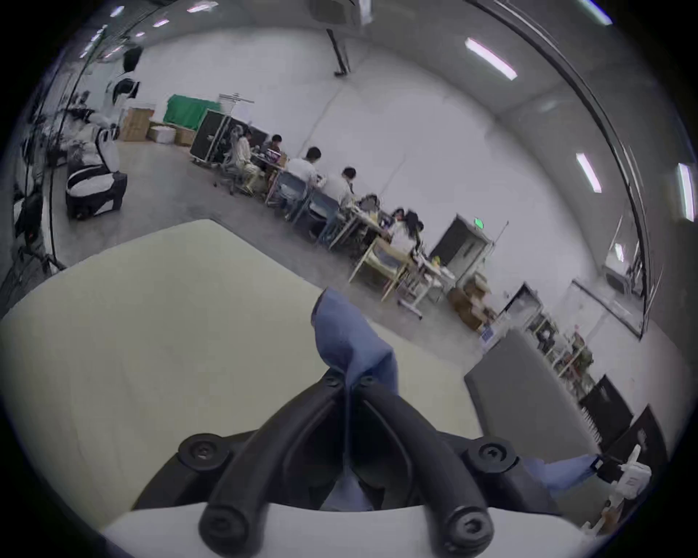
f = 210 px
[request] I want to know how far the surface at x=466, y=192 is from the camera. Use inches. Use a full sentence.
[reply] The z-distance from the camera to the surface at x=466, y=192 is 188.6 inches.
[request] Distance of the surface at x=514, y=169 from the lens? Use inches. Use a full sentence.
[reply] Measured from the camera, the surface at x=514, y=169 is 167.2 inches away.
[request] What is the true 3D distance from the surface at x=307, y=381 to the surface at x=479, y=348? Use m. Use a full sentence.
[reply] The surface at x=307, y=381 and the surface at x=479, y=348 sit about 4.412 meters from each other.
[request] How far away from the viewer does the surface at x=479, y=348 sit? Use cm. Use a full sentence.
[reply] From where the picture was taken, the surface at x=479, y=348 is about 370.4 centimeters away.
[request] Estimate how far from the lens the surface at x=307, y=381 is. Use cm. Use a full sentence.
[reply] From the viewpoint of this photo, the surface at x=307, y=381 is 61.4 centimeters away.
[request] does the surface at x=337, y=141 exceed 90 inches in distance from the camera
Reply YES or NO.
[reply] YES
